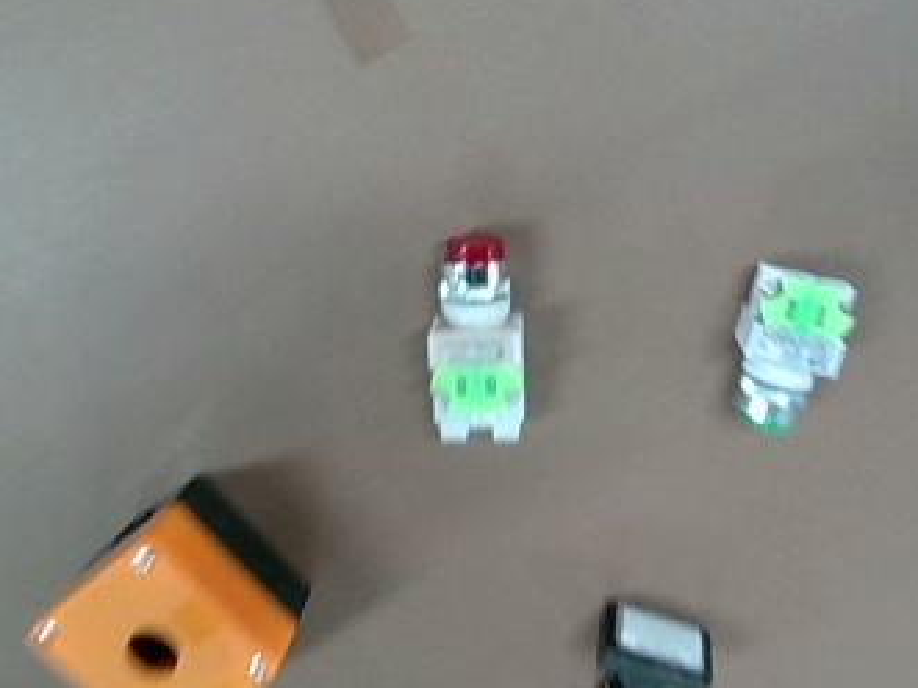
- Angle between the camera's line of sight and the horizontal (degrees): 71
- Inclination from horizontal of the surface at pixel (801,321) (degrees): 8
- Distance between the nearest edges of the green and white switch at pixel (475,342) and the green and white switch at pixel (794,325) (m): 0.08
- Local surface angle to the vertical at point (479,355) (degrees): 88
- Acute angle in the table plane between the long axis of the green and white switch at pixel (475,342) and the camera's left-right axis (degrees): 89
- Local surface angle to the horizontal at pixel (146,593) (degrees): 2
